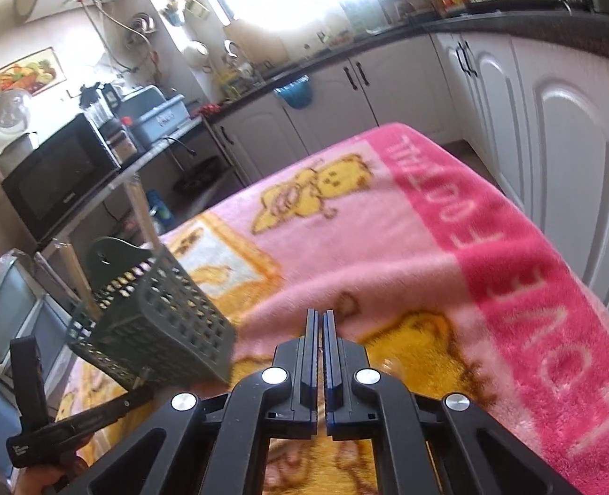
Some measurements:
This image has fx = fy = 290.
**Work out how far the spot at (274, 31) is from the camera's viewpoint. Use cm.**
I'd say 152.7 centimetres.

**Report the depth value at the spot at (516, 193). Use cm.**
The spot at (516, 193) sits about 72.4 centimetres away.

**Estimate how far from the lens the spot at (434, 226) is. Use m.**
Roughly 0.269 metres.

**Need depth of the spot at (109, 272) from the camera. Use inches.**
Roughly 10.3 inches from the viewpoint.

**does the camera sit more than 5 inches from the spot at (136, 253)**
Yep

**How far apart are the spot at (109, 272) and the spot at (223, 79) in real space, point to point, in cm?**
Approximately 194.3 centimetres.

